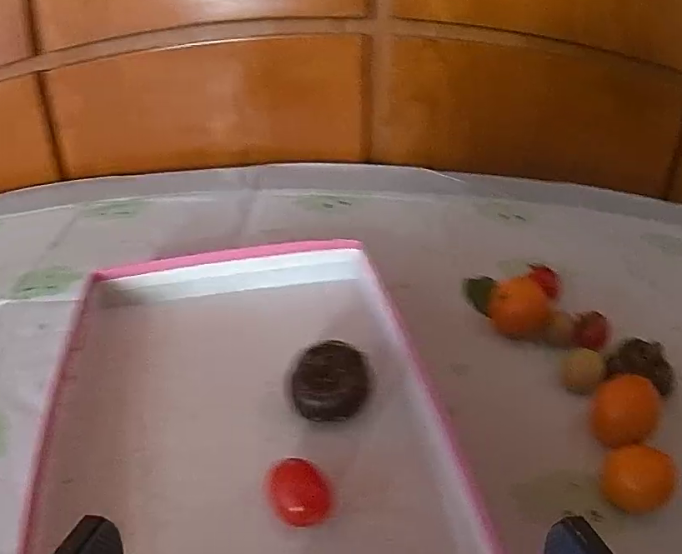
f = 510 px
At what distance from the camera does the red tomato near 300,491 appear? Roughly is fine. 0.20 m.
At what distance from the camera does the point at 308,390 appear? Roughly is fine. 0.25 m.
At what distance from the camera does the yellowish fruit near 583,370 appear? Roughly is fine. 0.28 m.
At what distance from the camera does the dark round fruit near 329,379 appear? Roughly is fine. 0.25 m.
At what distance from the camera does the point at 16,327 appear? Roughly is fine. 0.33 m.
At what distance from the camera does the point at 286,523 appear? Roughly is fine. 0.20 m.
